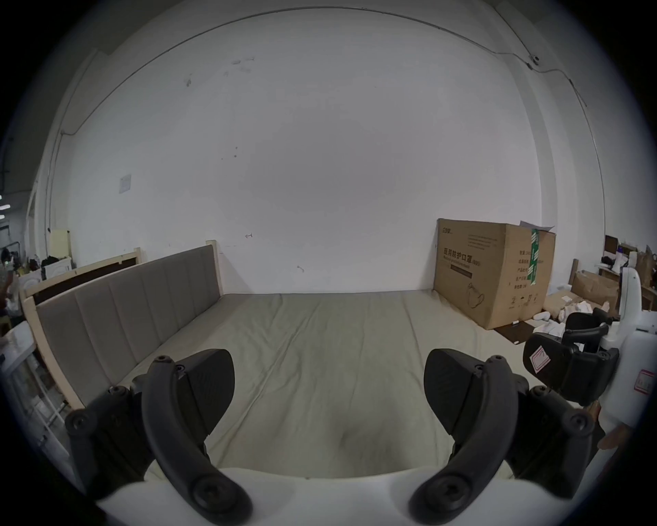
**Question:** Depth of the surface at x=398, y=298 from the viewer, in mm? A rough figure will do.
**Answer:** Estimated at 1124 mm.

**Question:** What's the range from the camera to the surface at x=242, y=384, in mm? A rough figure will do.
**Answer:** 479 mm, roughly.

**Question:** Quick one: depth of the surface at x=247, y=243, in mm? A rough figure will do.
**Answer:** 1179 mm, roughly.

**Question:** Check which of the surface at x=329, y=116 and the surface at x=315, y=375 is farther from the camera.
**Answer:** The farther one is the surface at x=329, y=116.

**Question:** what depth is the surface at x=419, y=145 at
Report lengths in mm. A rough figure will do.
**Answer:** Depth: 1051 mm.

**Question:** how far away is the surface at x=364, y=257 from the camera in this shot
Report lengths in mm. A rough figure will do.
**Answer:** 1215 mm from the camera.

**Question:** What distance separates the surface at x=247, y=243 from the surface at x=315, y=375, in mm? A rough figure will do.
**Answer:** Just about 930 mm.

